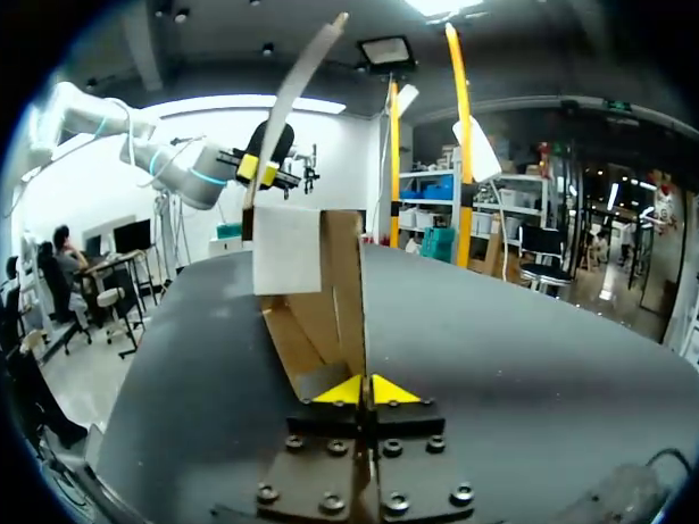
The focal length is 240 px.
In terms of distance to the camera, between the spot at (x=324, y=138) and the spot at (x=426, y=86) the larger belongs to the spot at (x=324, y=138).
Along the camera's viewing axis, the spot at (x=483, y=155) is 62 cm out.
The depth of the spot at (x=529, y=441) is 9 cm.
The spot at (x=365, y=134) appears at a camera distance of 357 cm.
